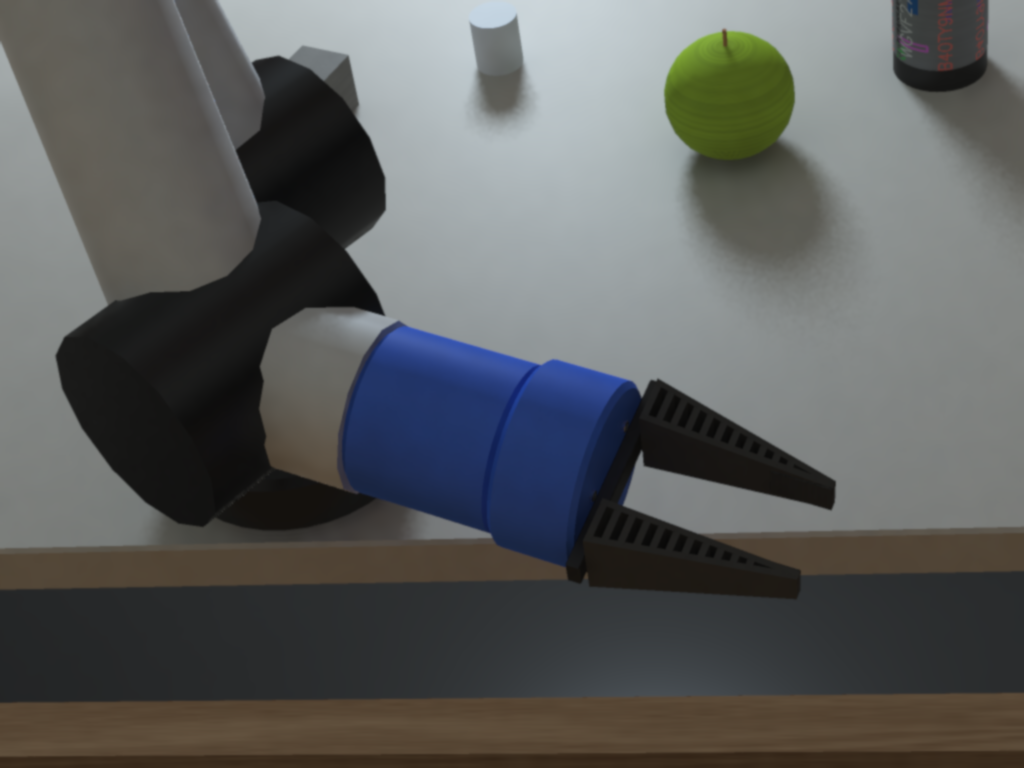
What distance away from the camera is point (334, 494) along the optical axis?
3.492 feet

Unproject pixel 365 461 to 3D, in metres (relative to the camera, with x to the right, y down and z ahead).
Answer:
(-0.058, 0.031, 0.872)

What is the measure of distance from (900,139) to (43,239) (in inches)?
19.50

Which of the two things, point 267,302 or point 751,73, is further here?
point 751,73

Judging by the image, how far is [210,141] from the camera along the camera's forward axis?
2.960 feet

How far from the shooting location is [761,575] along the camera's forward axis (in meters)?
0.832

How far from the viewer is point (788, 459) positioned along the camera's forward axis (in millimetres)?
857

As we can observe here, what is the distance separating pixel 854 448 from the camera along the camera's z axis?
1.070 meters

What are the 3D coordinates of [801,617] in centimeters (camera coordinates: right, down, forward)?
(24.9, 20.1, 189.9)

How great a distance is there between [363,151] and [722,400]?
0.760 feet

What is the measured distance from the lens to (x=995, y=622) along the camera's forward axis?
186.7 cm

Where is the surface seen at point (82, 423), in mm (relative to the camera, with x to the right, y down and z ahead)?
(-181, 17, 933)

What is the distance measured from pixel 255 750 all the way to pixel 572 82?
0.760 meters

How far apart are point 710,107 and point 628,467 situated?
388 mm

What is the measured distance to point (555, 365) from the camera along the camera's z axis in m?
0.868

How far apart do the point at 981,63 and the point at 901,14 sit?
0.059 metres

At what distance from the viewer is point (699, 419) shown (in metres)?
0.872

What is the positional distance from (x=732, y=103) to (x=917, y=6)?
0.418 ft

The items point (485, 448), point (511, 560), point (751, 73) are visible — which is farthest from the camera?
point (751, 73)

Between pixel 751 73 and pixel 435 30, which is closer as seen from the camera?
pixel 751 73

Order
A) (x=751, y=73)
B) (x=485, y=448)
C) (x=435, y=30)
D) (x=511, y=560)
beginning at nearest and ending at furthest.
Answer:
(x=485, y=448), (x=511, y=560), (x=751, y=73), (x=435, y=30)

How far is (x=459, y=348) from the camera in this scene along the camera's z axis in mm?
881

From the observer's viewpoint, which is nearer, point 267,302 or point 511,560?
point 267,302
